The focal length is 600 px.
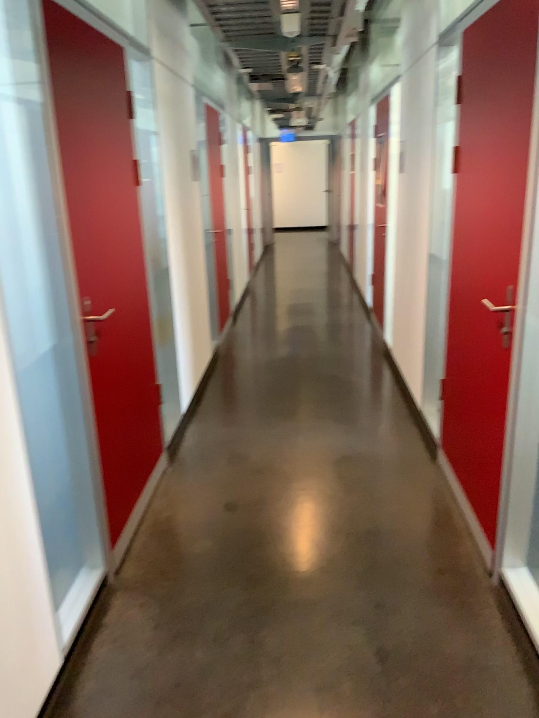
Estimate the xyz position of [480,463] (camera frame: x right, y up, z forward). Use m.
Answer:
(0.88, -0.47, 2.50)

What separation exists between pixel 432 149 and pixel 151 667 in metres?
2.89

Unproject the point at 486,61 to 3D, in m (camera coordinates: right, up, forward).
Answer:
(0.82, 1.09, 2.27)

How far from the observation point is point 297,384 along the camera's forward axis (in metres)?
4.57

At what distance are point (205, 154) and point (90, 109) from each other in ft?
8.54

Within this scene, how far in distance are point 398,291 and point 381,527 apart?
2.24 metres

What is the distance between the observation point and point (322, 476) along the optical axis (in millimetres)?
3188

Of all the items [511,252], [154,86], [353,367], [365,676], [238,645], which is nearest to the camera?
[365,676]

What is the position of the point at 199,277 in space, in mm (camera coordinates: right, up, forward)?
(-499, 532, 4336)

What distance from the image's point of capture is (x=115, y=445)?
8.09 feet

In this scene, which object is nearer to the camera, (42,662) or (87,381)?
(42,662)

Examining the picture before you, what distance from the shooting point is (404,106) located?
414 centimetres

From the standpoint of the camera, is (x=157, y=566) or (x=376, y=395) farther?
(x=376, y=395)

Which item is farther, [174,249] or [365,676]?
[174,249]

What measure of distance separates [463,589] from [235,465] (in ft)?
4.72

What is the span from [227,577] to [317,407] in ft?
6.16

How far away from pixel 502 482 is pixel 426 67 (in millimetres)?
2474

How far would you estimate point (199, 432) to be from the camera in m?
3.81

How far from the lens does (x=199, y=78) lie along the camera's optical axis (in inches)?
173

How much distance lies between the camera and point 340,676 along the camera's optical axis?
6.31 ft

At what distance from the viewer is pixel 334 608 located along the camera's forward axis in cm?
222

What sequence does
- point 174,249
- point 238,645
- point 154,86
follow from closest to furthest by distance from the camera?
1. point 238,645
2. point 154,86
3. point 174,249

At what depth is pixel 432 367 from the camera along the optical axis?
3598mm
